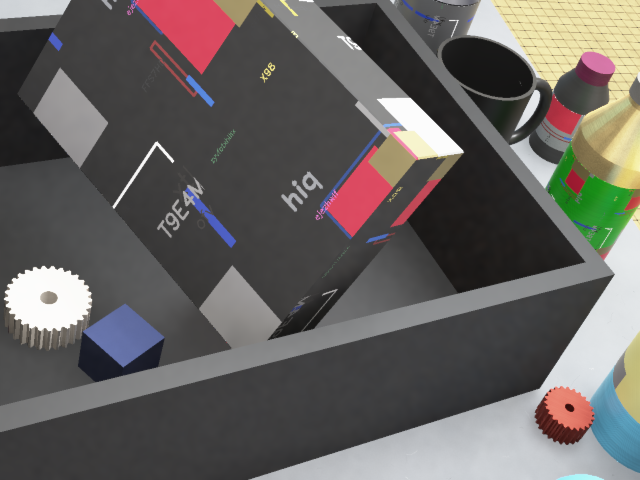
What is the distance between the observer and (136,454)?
54.1 centimetres

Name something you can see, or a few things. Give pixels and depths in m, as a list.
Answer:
- bottle [572,104]: 0.876 m

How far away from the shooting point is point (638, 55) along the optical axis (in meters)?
2.720

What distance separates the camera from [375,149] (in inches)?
20.59

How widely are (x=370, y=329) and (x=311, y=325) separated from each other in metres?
0.057

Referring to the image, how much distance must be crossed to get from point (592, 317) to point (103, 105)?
402 millimetres

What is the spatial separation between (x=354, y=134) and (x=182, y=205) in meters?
0.118

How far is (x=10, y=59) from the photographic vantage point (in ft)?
2.242

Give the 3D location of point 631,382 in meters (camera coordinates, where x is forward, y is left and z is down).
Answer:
(0.675, -0.199, 0.091)

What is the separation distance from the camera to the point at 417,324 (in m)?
0.578

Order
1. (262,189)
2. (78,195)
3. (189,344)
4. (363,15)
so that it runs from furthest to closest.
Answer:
1. (363,15)
2. (78,195)
3. (189,344)
4. (262,189)

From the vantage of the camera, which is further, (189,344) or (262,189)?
(189,344)

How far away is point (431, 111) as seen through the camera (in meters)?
0.762

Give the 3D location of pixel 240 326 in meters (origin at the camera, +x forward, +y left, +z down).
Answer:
(0.581, 0.044, 0.048)

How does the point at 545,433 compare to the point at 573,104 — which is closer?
the point at 545,433

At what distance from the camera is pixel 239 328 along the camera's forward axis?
58.1 cm

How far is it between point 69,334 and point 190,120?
165 millimetres

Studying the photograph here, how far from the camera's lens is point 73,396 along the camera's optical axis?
1.615 feet
